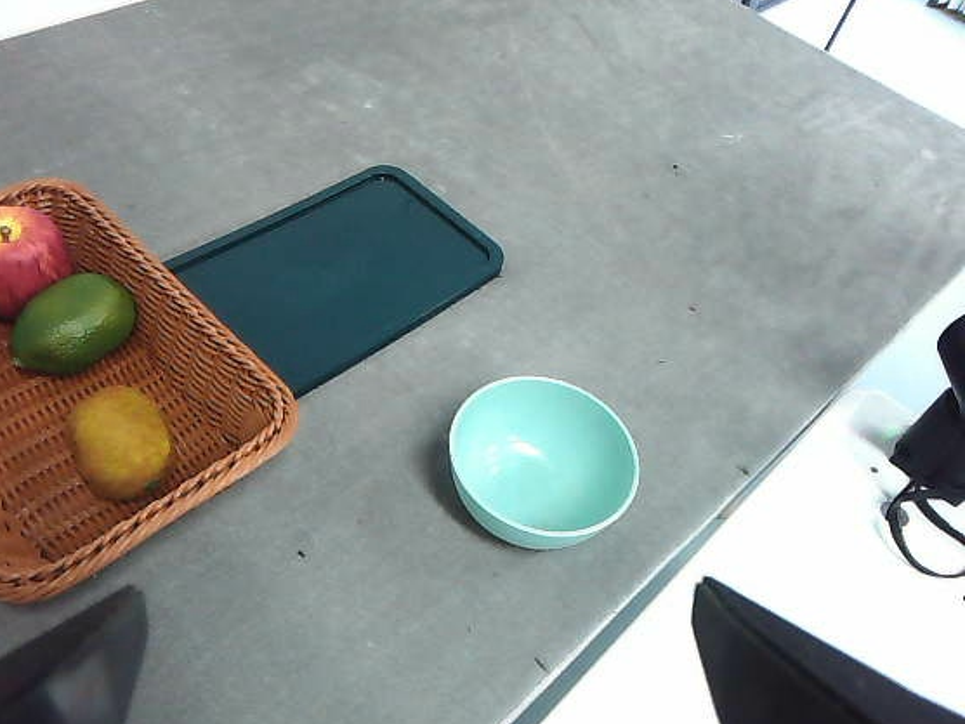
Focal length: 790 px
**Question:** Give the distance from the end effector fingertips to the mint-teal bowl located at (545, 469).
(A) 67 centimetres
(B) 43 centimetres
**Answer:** B

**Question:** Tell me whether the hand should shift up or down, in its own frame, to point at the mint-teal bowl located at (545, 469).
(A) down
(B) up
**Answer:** A

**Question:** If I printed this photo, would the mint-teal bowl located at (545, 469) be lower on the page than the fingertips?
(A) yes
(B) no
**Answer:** B

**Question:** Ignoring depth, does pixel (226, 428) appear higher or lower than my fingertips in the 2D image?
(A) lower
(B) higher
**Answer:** B

